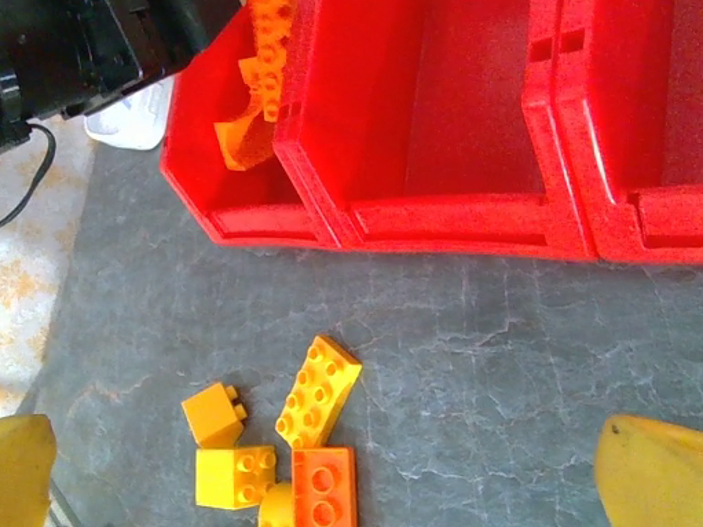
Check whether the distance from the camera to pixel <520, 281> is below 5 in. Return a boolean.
False
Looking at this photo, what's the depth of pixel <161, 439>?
16.5 in.
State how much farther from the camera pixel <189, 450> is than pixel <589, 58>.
9.4 in.
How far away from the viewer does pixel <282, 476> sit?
12.7 in.
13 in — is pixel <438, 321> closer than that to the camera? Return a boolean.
True
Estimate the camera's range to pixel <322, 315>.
12.6 in.
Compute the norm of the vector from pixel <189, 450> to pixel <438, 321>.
9.1 in.
